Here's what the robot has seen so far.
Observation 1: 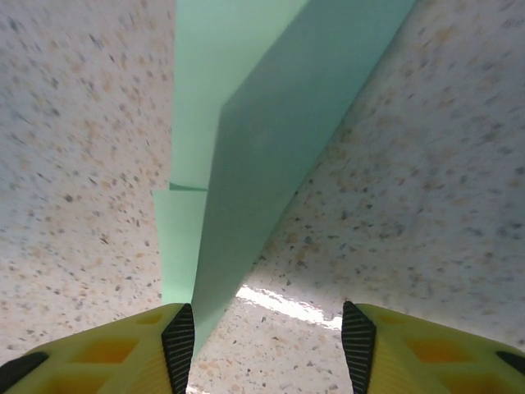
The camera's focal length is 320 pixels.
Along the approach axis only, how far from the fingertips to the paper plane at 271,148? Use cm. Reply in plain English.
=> 4.5 cm in the pointing direction.
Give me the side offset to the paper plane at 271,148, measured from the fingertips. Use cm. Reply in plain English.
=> Approximately 0.1 cm to the right.
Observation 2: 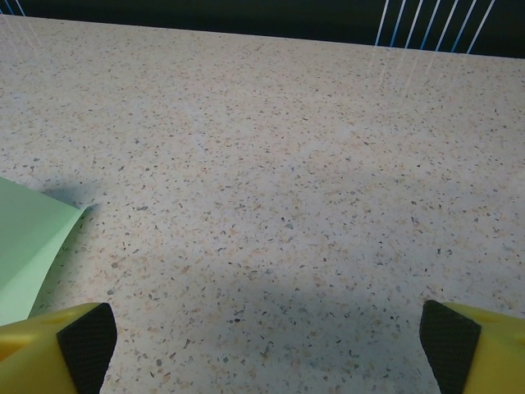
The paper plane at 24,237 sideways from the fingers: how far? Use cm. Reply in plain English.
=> Looks like 15.1 cm to the left.
